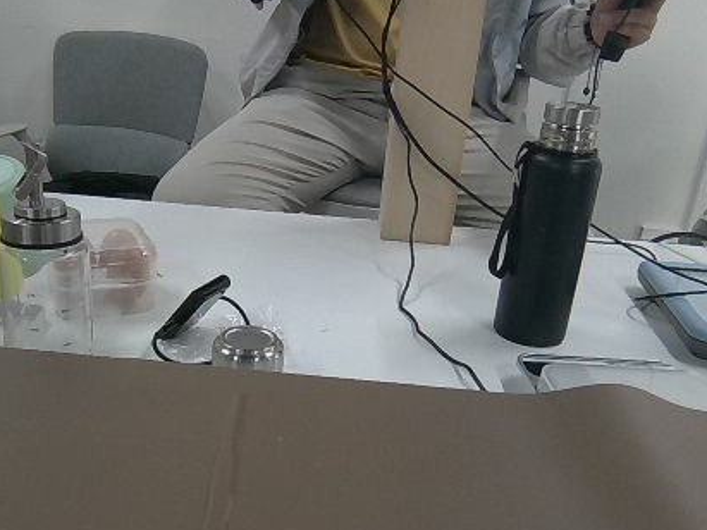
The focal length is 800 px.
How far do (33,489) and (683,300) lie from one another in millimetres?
708

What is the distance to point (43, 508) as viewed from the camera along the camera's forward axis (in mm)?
331

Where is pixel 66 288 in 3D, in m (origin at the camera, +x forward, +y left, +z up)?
(0.510, 0.187, -0.015)

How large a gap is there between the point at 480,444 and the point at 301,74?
1.07m

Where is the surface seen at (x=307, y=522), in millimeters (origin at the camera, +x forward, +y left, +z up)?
(342, 20, -112)

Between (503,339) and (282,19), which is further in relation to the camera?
(282,19)

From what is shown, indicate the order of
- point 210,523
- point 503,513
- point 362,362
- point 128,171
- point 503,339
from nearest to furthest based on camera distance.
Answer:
point 210,523
point 503,513
point 362,362
point 503,339
point 128,171

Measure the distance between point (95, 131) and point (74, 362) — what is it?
179.2 cm

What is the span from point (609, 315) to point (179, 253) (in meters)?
0.49

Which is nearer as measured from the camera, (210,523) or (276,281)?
(210,523)

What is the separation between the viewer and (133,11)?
2198mm

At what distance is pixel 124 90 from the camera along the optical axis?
211.5cm

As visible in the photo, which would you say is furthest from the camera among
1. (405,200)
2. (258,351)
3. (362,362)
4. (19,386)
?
(405,200)

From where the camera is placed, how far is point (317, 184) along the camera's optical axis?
4.446 feet

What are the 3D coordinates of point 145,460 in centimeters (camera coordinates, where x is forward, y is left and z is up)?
(37.4, 10.0, -9.4)

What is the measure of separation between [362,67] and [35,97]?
4.175 feet

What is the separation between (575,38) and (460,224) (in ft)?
1.29

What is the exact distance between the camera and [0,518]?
1.058 feet

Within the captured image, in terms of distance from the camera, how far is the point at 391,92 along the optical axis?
1016 mm

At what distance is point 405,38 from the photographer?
0.99m

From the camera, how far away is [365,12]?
4.528 feet

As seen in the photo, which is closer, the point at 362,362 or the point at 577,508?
the point at 577,508

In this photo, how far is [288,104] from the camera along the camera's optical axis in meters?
1.35
